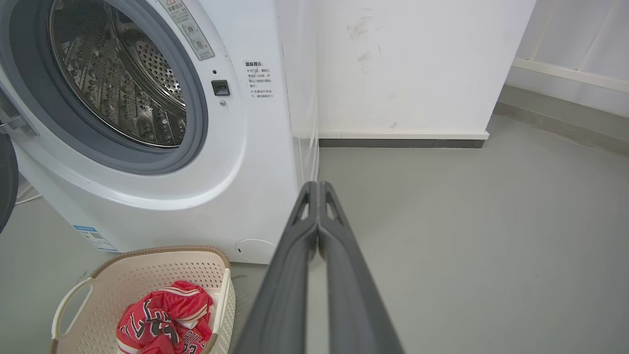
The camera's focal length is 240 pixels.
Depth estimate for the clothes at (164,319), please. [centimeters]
45.9 centimeters
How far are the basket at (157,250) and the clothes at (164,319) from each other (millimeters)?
143 millimeters
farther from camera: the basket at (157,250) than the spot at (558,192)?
No
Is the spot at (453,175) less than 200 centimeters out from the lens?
Yes
